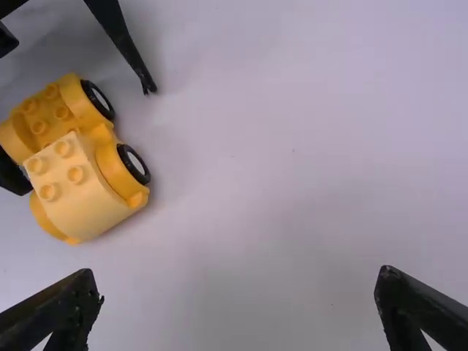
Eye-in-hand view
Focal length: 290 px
If the next step is backing off from the orange-yellow vehicle, which way, left or right in the camera image, should the gripper head? Answer: right
To find the orange-yellow vehicle in a copy of this photo rotated 180 degrees, should you look on the right or left? Answer: right
If the pale yellow block seen at (82, 205) swapped spots with whatever lies at the centre of the frame, would the centre item head right or left? Answer: left
